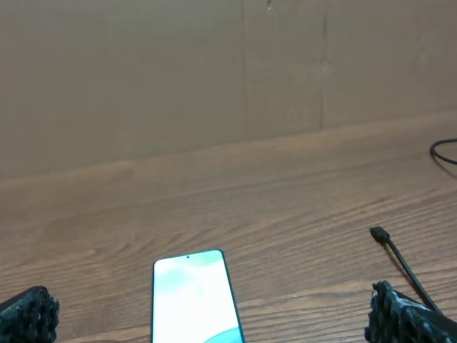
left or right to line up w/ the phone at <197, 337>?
Left.

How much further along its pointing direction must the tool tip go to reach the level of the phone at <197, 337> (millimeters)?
118 millimeters.

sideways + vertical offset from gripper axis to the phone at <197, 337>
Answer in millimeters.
14 millimeters left and 158 millimeters down.

